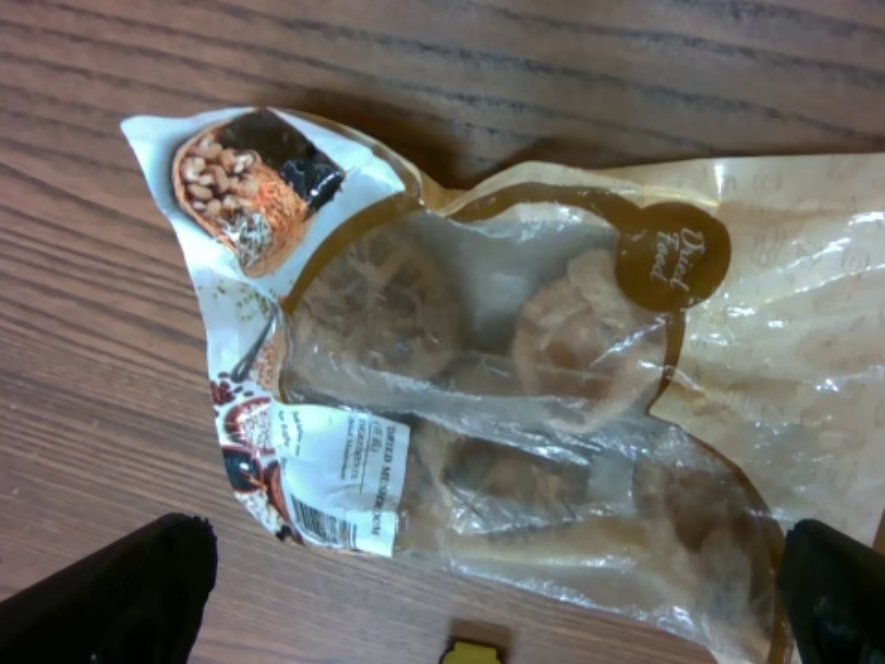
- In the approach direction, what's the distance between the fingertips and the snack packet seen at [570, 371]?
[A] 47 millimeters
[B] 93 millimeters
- A
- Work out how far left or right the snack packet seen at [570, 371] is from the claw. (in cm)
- 1.6 centimeters right.
